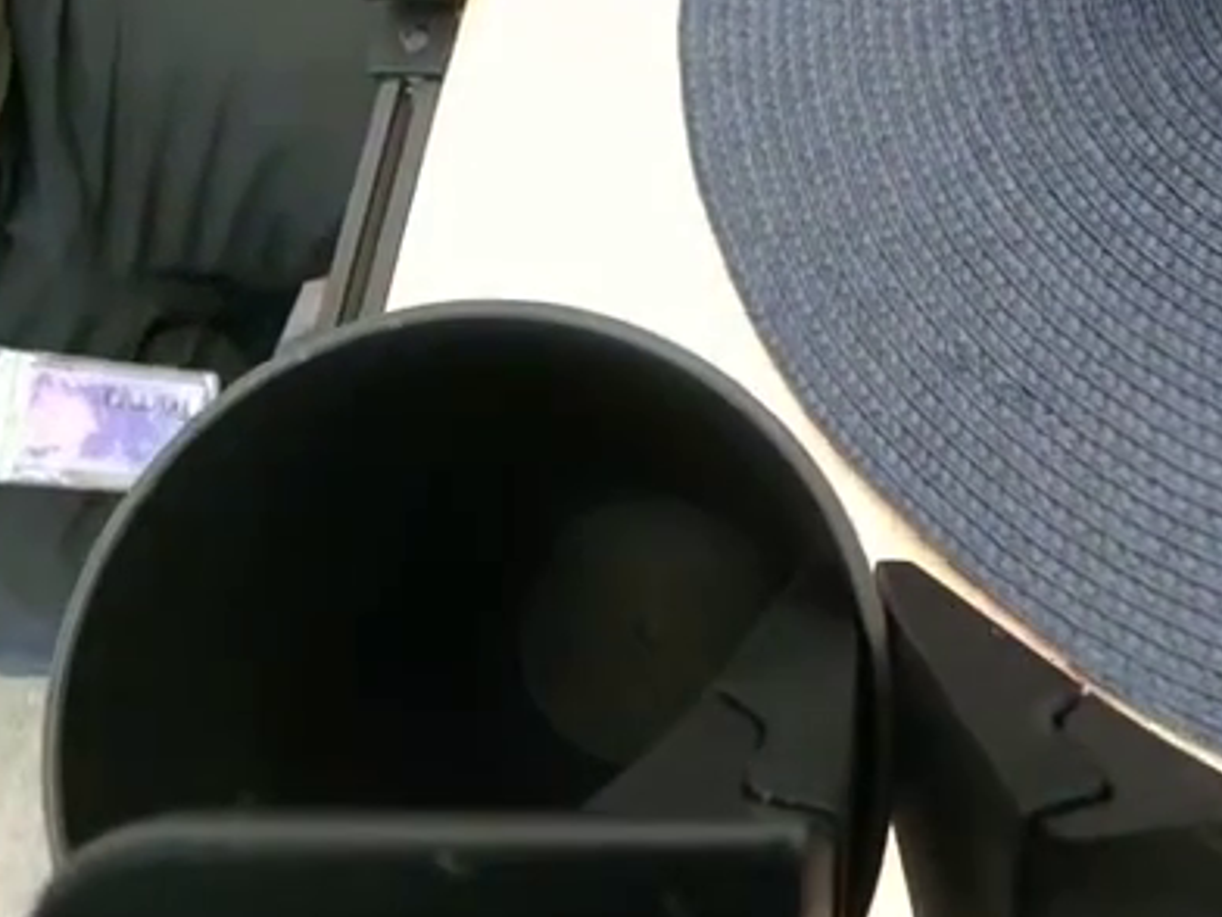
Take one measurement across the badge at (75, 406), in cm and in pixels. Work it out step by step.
Real span ≈ 7.2 cm
Edge pixels: (66, 487), (81, 357)
Span in pixels = √((81 − 66)² + (487 − 357)²) = 131 px
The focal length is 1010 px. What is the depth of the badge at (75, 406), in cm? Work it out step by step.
Distance from the camera = focal length × real span ÷ span in pixels = 1010 × 7.2 ÷ 131 = 55.5 cm
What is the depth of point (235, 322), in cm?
63.2
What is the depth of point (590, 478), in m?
0.150
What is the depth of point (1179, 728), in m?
0.198
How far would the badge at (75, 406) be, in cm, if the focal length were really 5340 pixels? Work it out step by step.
Distance from the camera = focal length × real span ÷ span in pixels = 5340 × 7.2 ÷ 131 = 293.5 cm
